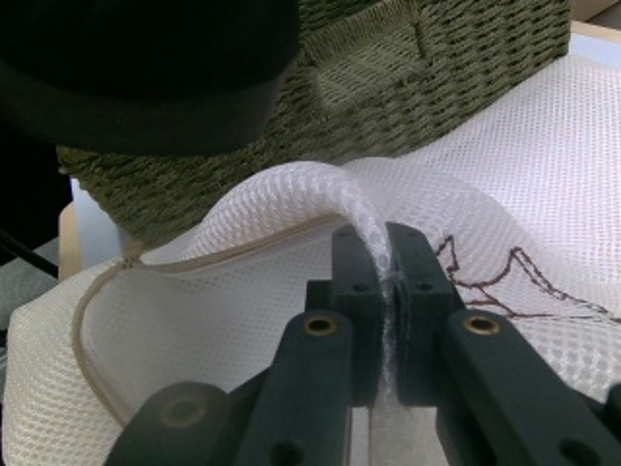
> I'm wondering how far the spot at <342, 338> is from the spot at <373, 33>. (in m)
It comes to 0.249 m.
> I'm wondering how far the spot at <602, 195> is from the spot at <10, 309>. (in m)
It comes to 1.735 m.
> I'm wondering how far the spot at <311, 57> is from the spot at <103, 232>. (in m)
It comes to 0.253 m.
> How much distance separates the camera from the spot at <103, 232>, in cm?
Estimated at 39.1 cm.
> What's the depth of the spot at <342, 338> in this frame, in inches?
Somewhere near 2.7 in.
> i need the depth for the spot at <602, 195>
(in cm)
It's roughly 24.7 cm from the lens.
